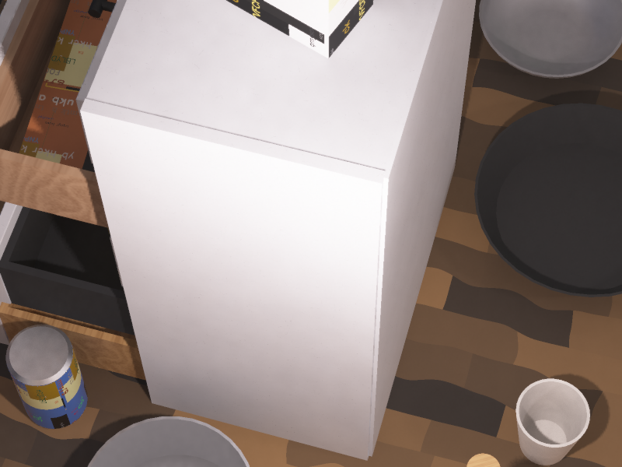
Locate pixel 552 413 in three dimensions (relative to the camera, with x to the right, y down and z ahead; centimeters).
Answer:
(24.8, 18.5, 173.5)

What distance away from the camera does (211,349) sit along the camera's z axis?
1594 millimetres

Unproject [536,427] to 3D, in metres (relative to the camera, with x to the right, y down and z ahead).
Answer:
(0.233, 0.200, 1.744)

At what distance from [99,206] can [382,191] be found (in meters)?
0.303

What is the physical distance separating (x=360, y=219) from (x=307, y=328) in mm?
227

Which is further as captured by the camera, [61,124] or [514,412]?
[514,412]

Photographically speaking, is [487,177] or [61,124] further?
[487,177]

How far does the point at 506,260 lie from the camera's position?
179.0 cm

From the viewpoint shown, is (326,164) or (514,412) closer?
(326,164)

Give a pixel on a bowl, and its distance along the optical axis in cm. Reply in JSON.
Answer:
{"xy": [553, 33], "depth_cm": 197.5}

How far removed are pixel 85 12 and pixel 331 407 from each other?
1.451ft

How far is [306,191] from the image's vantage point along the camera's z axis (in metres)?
1.273

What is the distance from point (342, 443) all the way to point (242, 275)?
1.113 feet

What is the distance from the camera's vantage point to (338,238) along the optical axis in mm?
1325

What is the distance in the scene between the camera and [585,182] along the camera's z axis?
188.1 centimetres

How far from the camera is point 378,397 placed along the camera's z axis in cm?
162.8

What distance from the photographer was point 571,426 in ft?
5.647

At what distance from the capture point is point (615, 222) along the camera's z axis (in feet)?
6.090
